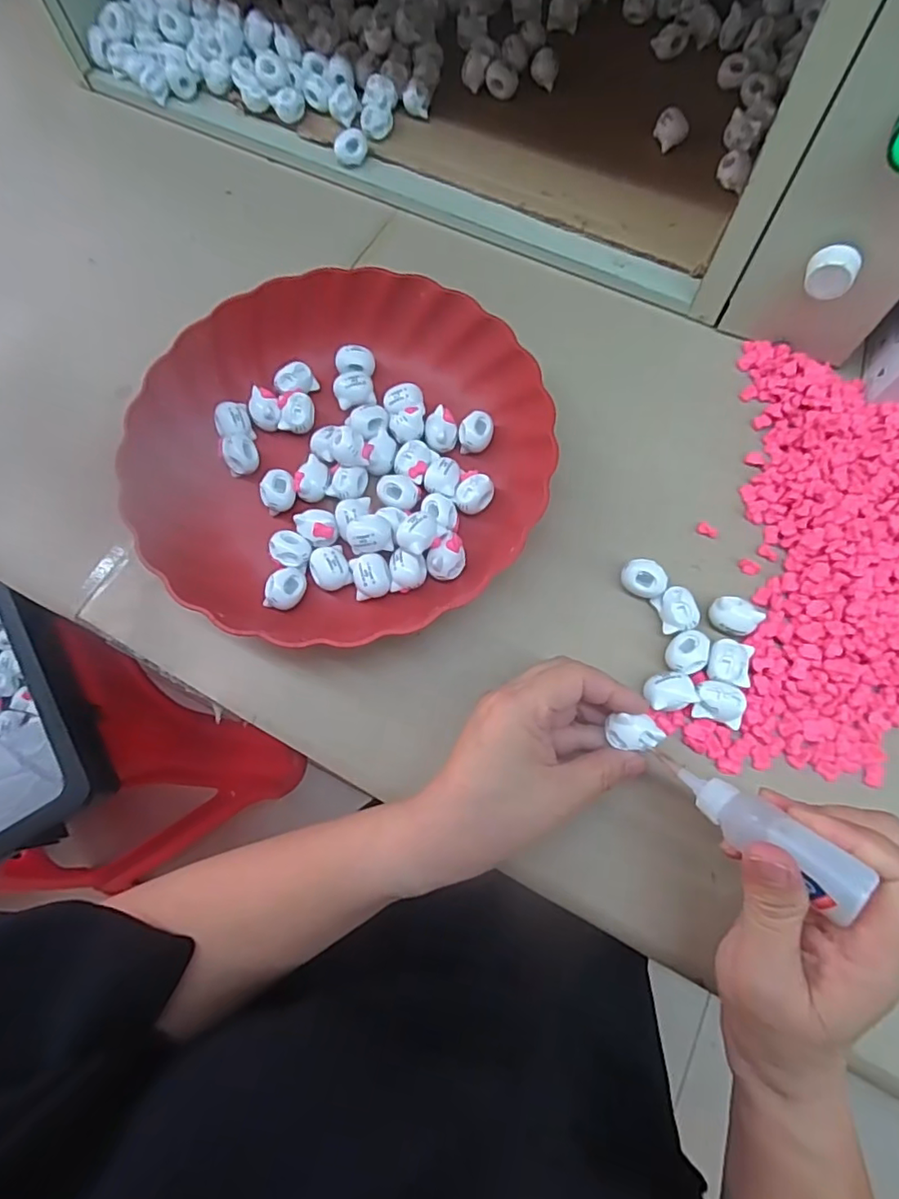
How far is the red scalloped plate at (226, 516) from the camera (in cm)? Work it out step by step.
Endpoints: (116, 456), (557, 456)
Physical size: about 26.9 cm
Apparent size = 557 - 116 = 441 px
Focal length: about 570 px
Distance = focal length * physical size / apparent size = 570 * 26.9 / 441 = 34.8 cm
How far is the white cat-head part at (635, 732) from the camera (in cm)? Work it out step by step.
Endpoints: (604, 732), (666, 736)
Physical size: about 3.1 cm
Apparent size = sqrt((666 - 604)^2 + (736 - 732)^2) = 62 px
Distance = focal length * physical size / apparent size = 570 * 3.1 / 62 = 28.5 cm
